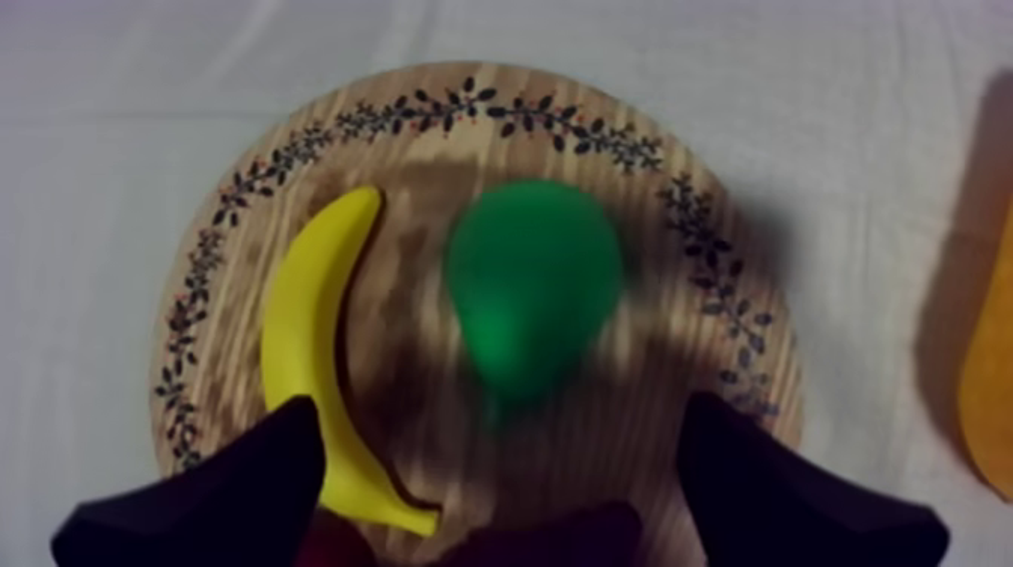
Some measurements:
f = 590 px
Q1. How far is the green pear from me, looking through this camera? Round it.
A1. ~8 inches

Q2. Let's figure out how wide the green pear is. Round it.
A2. ~2 inches

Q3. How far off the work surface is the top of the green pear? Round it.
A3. ~2 inches

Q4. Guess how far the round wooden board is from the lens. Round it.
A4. ~9 inches

